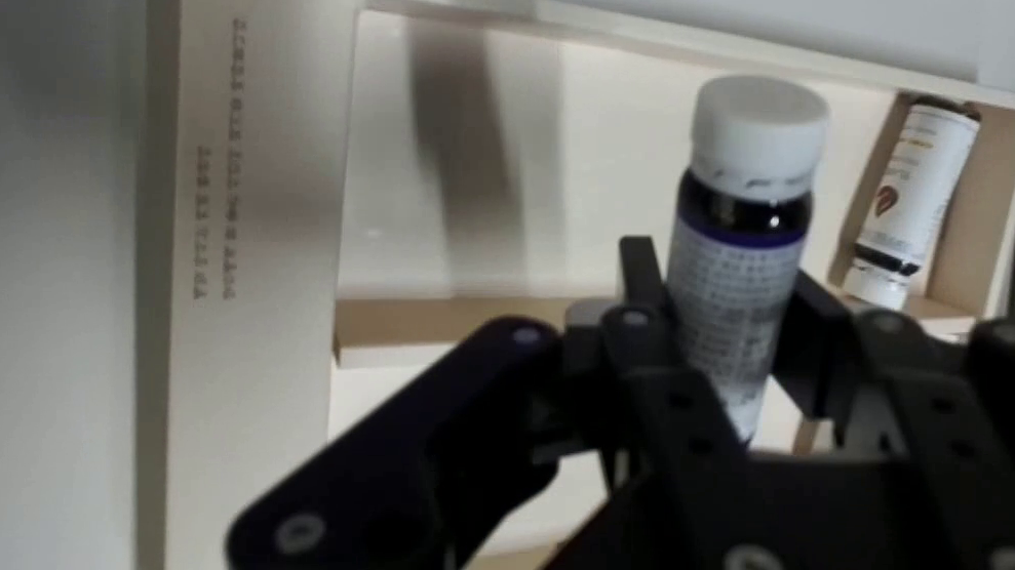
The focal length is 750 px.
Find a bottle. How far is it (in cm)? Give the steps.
Position in the image: (758, 115)
Opposite edges: (671, 242), (798, 268)
Size in the image = √((798 - 671)² + (268 - 242)²) = 130 px
Physical size ≈ 2.2 cm
Distance = focal length · physical size / size in the image = 750 · 2.2 / 130 = 12.7 cm
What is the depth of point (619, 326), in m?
0.126
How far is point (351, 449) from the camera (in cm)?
9.3
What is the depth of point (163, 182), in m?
0.183
